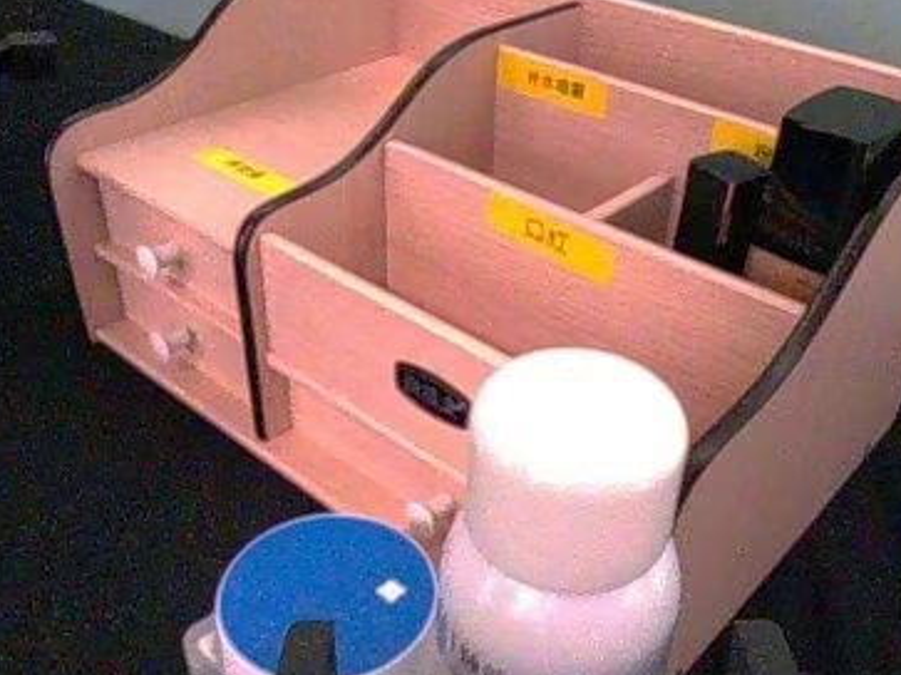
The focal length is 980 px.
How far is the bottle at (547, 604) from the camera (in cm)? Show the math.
Real span: about 4.1 cm
Edge pixels: (443, 599), (679, 611)
Span in pixels = sqrt((679 - 443)^2 + (611 - 599)^2) = 236 px
Depth = focal length * real span / span in pixels = 980 * 4.1 / 236 = 17.0 cm
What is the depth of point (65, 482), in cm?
34.5
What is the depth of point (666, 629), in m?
0.17
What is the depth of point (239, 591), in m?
0.24
